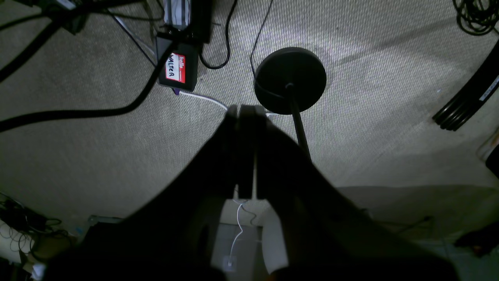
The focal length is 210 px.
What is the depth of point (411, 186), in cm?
107.6
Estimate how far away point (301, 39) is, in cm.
55.7
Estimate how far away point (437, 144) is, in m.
0.849
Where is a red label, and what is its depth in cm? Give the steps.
Location: (177, 70)
Endpoints: (175, 53), (175, 81)
Size in pixels = 81 - 53 = 28 px
Real size ≈ 6.9 cm
Depth = focal length · real size / size in pixels = 210 · 6.9 / 28 = 51.8 cm
